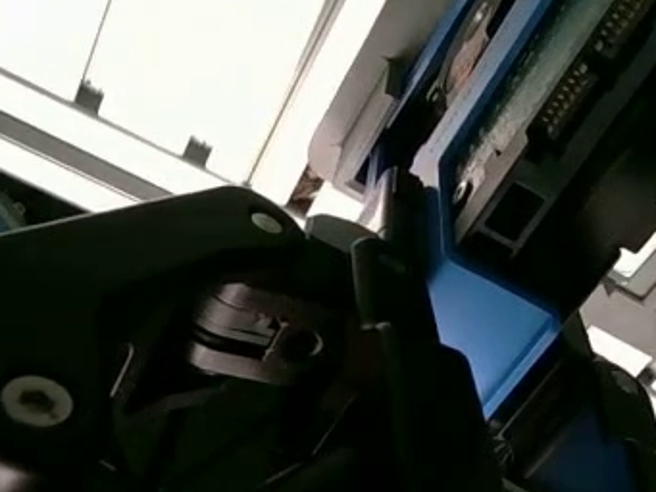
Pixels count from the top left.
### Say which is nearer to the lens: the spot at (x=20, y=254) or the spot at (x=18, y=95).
spot at (x=20, y=254)

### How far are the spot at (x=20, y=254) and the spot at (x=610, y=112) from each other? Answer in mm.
75

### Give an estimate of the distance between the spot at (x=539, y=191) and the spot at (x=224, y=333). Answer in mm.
49

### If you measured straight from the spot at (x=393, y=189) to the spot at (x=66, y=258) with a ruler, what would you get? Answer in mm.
71

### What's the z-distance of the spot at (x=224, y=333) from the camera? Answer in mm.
109

